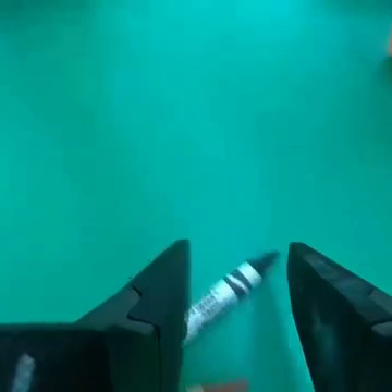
**Question:** how to center the jaws on the grey-and-white crayon located at (228, 293)? left or right, up or down, how much
A rough figure will do.
**Answer:** Left by 0 centimetres, then down by 2 centimetres

